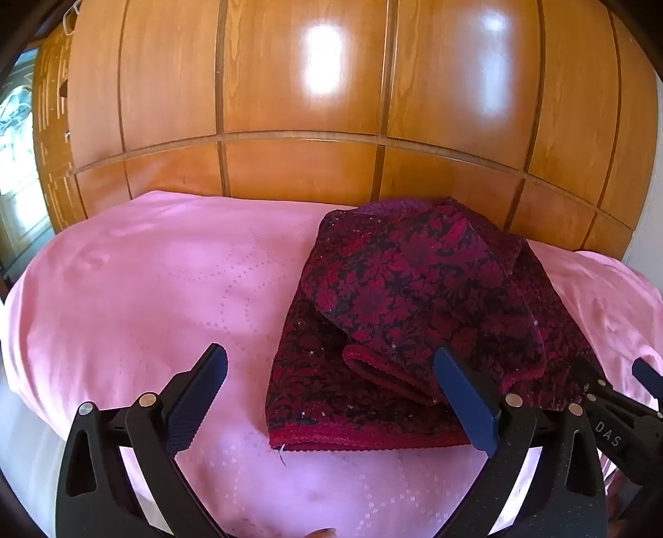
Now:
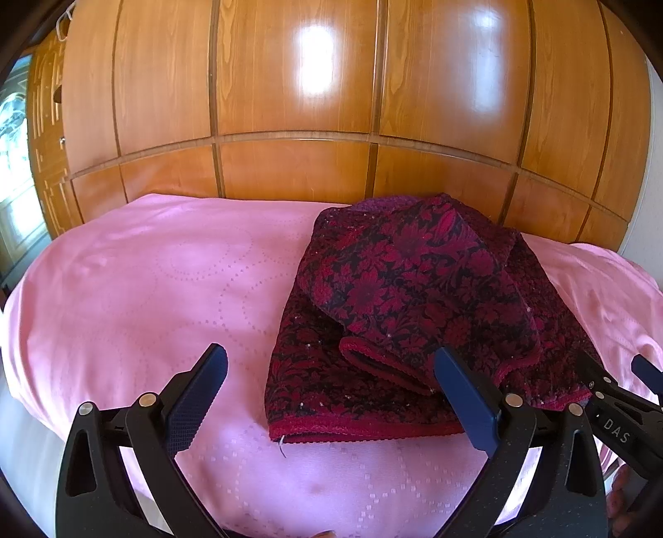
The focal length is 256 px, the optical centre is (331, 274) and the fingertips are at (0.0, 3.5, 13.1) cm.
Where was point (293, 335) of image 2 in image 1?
[296, 341]
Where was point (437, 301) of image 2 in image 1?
[444, 312]
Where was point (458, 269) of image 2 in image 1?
[466, 280]
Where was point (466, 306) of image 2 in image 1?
[473, 318]
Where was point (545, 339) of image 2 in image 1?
[549, 349]
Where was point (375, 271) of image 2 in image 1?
[381, 279]
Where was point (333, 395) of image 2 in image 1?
[335, 404]
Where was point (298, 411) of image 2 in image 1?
[299, 420]
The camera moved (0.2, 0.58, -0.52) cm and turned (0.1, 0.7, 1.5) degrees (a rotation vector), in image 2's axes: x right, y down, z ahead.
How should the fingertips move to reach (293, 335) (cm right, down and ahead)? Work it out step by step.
In image 1: (296, 341)
Lens distortion: small
With the camera's turn undone = (296, 341) rotated by (-0.1, -0.7, -1.5) degrees = (295, 343)
Disparity in y = 343 − 335 = 8 px, too small to triangulate
Depth by eye ≈ 23.5 cm
Right of the camera ≈ -3.6 cm
Down from the camera ≈ 5.7 cm
Offset = (right, down, depth) − fingertips = (-3.6, 5.7, 23.5) − (0.0, 3.5, 13.1) = (-3.6, 2.2, 10.4) cm
If I closed now, would that point be between the fingertips? no
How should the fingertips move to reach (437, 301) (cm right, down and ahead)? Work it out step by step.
In image 1: (444, 312)
Lens distortion: small
With the camera's turn undone = (444, 312) rotated by (-0.1, -0.7, -1.5) degrees = (441, 309)
Disparity in y = 309 − 301 = 8 px, too small to triangulate
Depth by eye ≈ 18.8 cm
Right of the camera ≈ 8.3 cm
Down from the camera ≈ 2.1 cm
Offset = (right, down, depth) − fingertips = (8.3, 2.1, 18.8) − (0.0, 3.5, 13.1) = (8.3, -1.4, 5.7) cm
If I closed now, would that point be between the fingertips? no
